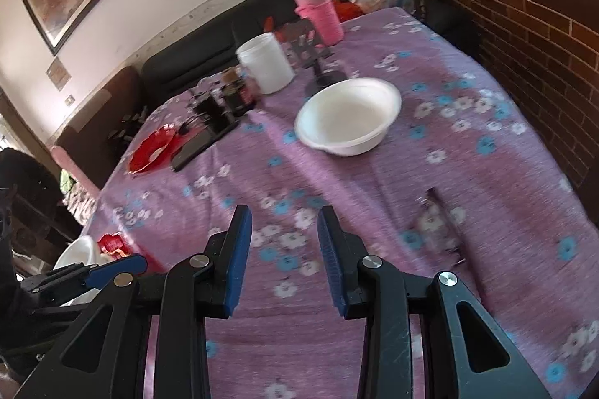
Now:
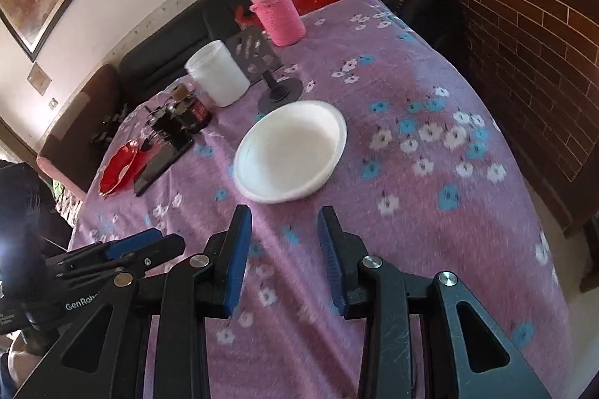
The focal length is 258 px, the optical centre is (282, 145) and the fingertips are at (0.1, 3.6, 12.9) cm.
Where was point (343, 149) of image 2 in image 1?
[399, 108]
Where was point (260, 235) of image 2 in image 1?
[322, 188]
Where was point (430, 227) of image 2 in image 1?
[474, 170]
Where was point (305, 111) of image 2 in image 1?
[362, 84]
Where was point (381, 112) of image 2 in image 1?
[421, 91]
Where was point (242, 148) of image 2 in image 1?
[303, 113]
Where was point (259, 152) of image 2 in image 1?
[321, 115]
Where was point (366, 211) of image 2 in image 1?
[418, 162]
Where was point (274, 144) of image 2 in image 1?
[335, 108]
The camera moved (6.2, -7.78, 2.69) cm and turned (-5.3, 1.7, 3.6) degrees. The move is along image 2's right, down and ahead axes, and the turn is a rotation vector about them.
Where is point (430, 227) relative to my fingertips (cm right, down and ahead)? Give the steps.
Match in image 1: (474, 170)
Lens distortion: too large to triangulate
Depth ≈ 18.7 cm
Right of the camera ≈ 12.8 cm
Down from the camera ≈ 7.1 cm
From the fingertips = (right, down, depth) - fingertips = (12.8, 7.1, 18.7) - (0.1, 3.6, 12.9) = (12.7, 3.5, 5.8) cm
If I closed now, would that point be between the fingertips? no
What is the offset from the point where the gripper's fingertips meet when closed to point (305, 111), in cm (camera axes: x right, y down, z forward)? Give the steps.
Match in image 1: (362, 84)
Lens distortion: small
Corrected for the turn = (362, 84) rotated by (5.3, -1.7, -3.6) degrees = (351, 54)
Parallax in y = 54 - 111 = -57 px
Pixels from centre = 54 - 145 = -91 px
Depth = (focal length * move down - pixels from centre * move ahead) / parallax = (258 * (-7.78) - (-91) * 2.69) / (-57) = (-2007.24 - (-244.79)) / (-57) = -1762.45 / (-57) = 30.9 cm
Right of the camera = (x - centre x) * depth / focal length = (305 - 282) * 30.9 / 258 = 2.8 cm
Down from the camera = (y - centre y) * depth / focal length = (111 - 145) * 30.9 / 258 = -4.1 cm
From the fingertips = (right, down, depth) - fingertips = (2.8, -4.1, 30.9) - (0.1, 3.6, 12.9) = (2.7, -7.7, 18.0) cm
If I closed now, would that point be between the fingertips? no
